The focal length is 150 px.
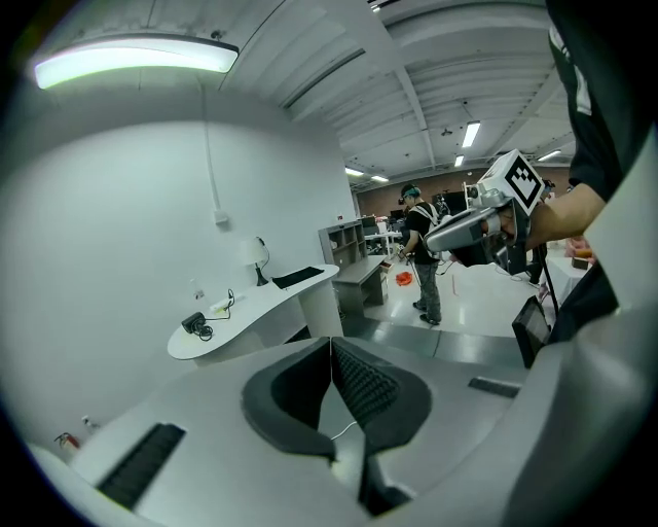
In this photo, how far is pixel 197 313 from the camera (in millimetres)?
654

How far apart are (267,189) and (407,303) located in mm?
2231

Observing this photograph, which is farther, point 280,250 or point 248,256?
point 280,250

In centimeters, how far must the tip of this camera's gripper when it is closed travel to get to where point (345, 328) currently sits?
154.7

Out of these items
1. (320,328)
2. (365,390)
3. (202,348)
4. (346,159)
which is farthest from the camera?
(346,159)

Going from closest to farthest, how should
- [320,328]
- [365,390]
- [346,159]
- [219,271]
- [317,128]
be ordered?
[365,390]
[219,271]
[320,328]
[317,128]
[346,159]

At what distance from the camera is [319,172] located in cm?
171.4

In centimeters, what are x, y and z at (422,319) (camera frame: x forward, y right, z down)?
(167.6, 113.2, 66.7)

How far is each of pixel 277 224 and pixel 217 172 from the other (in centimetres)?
64.5

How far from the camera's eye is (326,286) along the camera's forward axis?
1.13m

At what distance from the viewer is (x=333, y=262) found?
69.27 inches

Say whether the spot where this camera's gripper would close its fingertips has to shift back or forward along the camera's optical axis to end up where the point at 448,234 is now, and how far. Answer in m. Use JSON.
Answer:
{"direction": "forward", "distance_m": 0.064}

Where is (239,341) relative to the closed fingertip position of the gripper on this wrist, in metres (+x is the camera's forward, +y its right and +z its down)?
(0.520, -0.434, 0.306)

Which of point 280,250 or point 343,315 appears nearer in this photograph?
point 280,250

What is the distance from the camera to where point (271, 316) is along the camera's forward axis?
1.27m

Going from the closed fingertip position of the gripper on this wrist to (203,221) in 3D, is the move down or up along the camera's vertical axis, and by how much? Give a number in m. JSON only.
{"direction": "up", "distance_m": 0.348}

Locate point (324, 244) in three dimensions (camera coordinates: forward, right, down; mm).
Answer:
(1728, -56, -232)

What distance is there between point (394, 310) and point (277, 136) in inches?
98.25

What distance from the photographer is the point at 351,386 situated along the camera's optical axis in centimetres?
8.4

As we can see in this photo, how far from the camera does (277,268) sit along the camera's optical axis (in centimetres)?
133.1

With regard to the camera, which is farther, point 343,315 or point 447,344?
point 343,315

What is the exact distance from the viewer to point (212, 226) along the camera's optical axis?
0.92 metres

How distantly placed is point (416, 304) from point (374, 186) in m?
4.04

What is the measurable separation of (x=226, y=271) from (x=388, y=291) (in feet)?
7.63

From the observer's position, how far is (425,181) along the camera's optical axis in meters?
4.20

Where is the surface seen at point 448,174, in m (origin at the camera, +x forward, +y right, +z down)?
(3.796, 3.792, -2.883)

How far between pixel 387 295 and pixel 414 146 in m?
3.34
